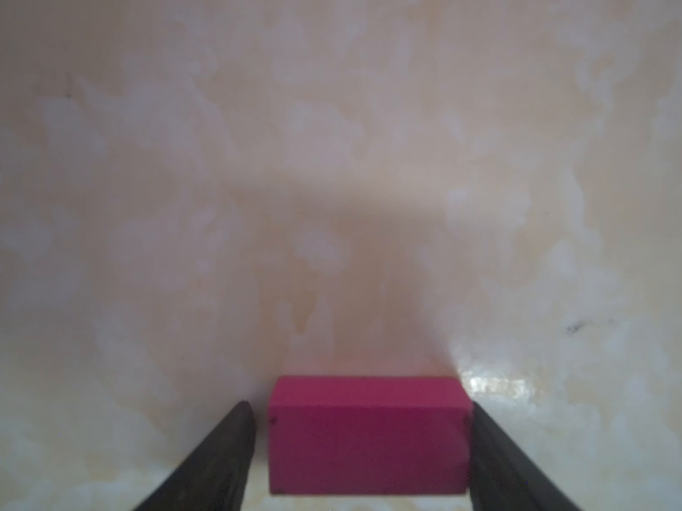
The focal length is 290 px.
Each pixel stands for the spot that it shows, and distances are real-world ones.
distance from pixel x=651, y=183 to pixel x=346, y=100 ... 10 cm
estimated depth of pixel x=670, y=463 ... 10 cm
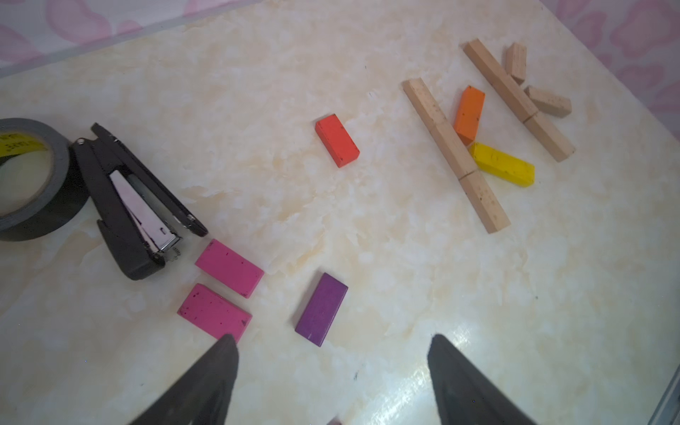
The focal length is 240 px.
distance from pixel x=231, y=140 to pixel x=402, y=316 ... 28 cm
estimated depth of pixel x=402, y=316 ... 26 cm
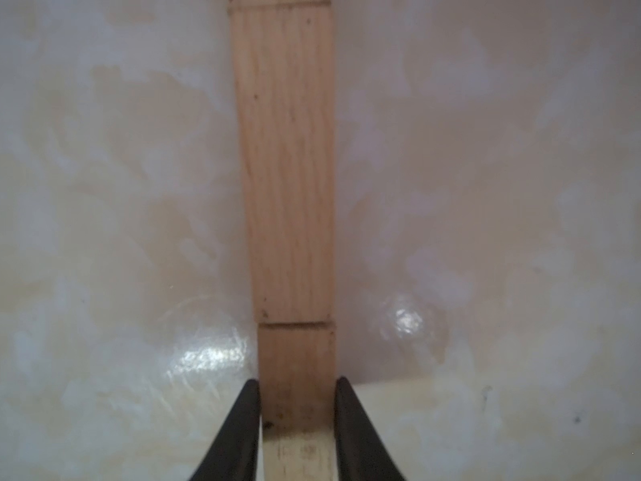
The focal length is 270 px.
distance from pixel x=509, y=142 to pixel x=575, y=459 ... 12 cm
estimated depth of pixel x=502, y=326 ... 10 cm
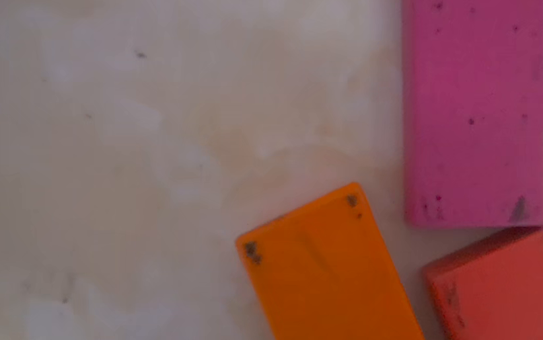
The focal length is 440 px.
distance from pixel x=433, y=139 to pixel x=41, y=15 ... 9 cm
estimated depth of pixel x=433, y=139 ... 9 cm
